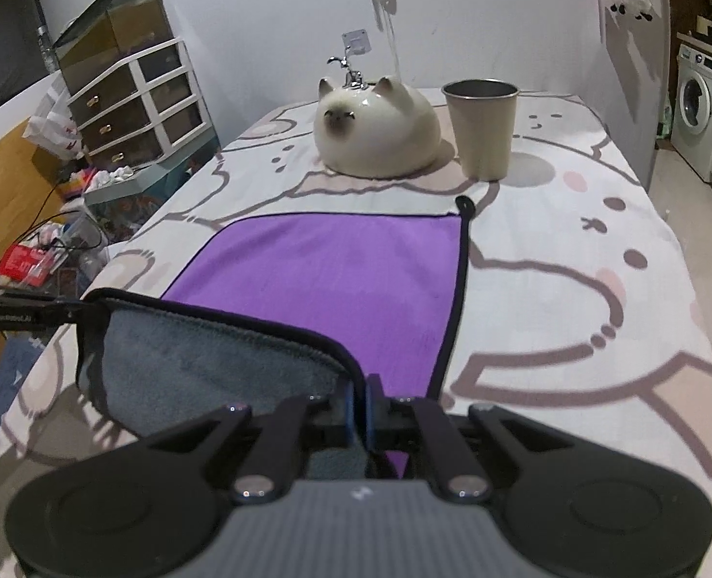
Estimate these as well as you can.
<question>Is the gap between the camera and the spot at (x=501, y=306) smaller than 60 centimeters? Return a boolean.</question>
<answer>True</answer>
<question>The spot at (x=392, y=221) or the spot at (x=648, y=142), farther from camera?</question>
<answer>The spot at (x=648, y=142)</answer>
<question>need distance the spot at (x=254, y=3) to the spot at (x=501, y=306)
Measure in cm.</question>
<answer>About 84.9 centimeters</answer>
<question>Which is at a greater distance from the camera, the spot at (x=254, y=3) or the spot at (x=383, y=249)?</question>
<answer>The spot at (x=254, y=3)</answer>
